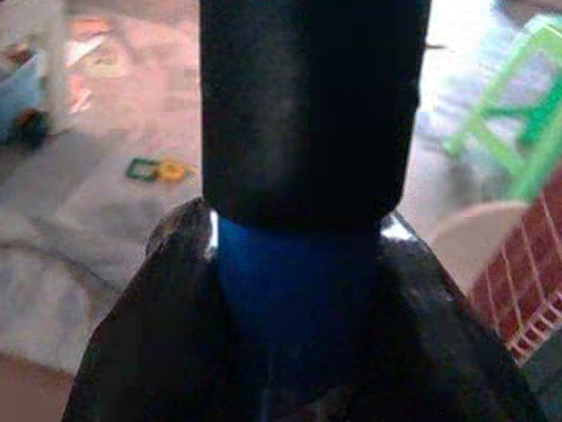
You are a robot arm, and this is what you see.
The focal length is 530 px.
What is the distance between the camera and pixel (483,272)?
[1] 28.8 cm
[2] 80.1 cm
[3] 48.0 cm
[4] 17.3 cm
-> 2
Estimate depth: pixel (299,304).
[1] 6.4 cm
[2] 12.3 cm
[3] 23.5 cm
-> 1
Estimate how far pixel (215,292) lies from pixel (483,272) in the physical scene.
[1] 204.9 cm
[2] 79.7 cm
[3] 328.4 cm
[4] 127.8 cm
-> 2
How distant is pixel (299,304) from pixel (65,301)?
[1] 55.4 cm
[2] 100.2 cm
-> 2
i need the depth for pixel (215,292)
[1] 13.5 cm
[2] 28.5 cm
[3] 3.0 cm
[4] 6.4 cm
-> 4
